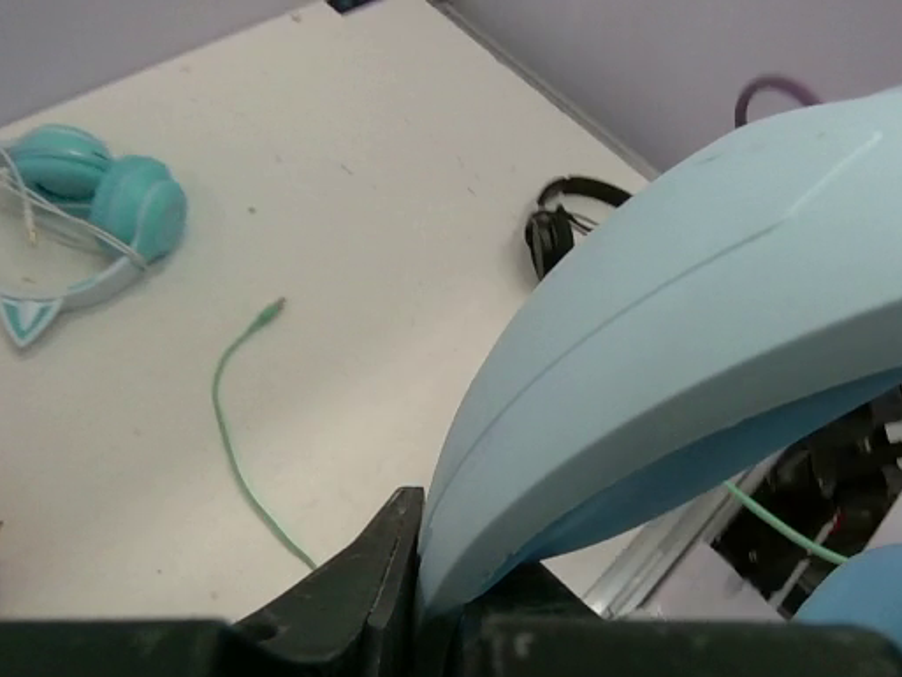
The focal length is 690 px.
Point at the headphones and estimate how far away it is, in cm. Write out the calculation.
Location: (127, 201)
Edges: (9, 145), (112, 294)
Size in pixels = sqrt((112 - 9)^2 + (294 - 145)^2) = 181 px
Real size ≈ 14.7 cm
Depth = focal length * real size / size in pixels = 690 * 14.7 / 181 = 56.0 cm
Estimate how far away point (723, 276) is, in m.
0.07
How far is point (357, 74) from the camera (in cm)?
79.1
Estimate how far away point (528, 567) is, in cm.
9.7
